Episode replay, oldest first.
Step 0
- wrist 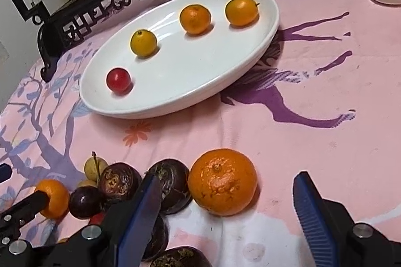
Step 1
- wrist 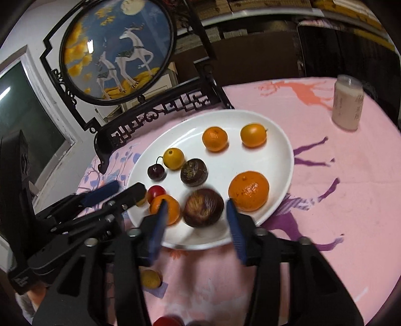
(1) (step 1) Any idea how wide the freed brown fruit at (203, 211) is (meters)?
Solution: 0.04 metres
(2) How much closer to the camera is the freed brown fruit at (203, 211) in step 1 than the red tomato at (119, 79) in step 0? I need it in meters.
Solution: 0.16 metres
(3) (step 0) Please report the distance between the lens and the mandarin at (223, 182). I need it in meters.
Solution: 0.16 metres
